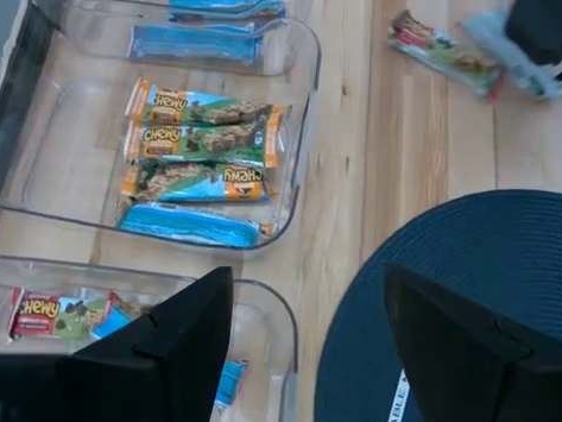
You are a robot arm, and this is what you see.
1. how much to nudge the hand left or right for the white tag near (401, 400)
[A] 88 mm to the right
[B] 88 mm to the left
A
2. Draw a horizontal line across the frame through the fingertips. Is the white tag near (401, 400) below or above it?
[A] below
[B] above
A
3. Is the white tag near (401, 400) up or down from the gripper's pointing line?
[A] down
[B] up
A
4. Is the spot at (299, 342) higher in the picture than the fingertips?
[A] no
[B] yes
A
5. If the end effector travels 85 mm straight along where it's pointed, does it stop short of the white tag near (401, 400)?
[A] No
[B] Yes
B
